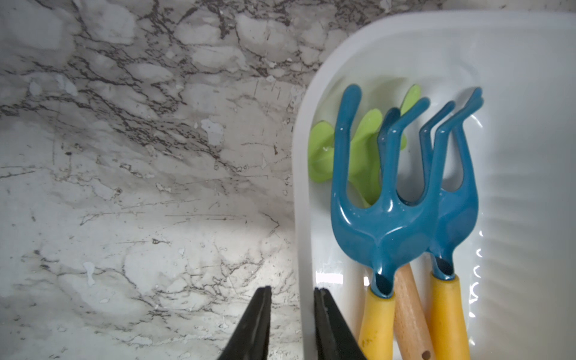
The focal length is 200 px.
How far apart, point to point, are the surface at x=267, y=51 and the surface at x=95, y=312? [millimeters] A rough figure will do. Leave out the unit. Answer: 204
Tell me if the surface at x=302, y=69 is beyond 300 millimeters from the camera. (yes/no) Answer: No.
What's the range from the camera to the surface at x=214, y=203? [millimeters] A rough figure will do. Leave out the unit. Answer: 139
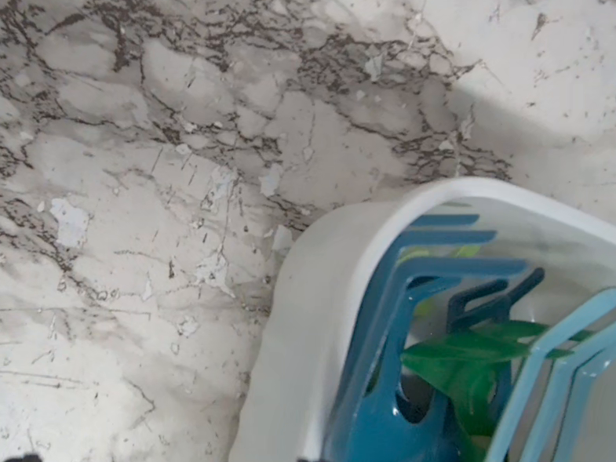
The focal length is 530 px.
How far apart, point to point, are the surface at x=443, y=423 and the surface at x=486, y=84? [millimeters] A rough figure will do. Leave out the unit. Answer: 140
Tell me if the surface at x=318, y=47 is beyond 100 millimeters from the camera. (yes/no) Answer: Yes.
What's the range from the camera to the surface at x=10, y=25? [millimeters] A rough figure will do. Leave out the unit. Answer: 158
